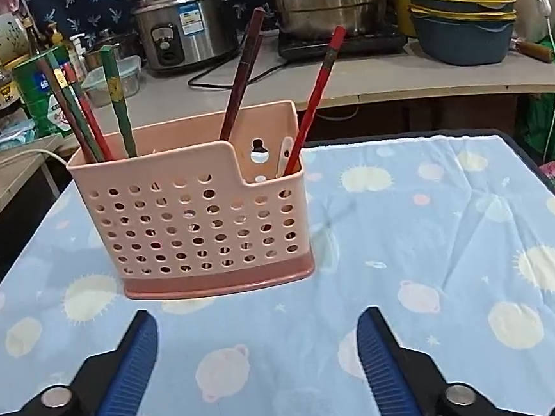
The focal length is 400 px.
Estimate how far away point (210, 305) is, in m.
0.344
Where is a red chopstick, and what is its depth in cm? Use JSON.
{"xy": [253, 38], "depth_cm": 23.9}
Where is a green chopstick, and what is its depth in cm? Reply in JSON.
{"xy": [107, 56], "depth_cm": 20.4}
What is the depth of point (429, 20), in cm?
65.5
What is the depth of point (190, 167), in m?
0.285
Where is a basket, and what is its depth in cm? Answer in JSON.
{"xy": [196, 217], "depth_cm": 31.1}
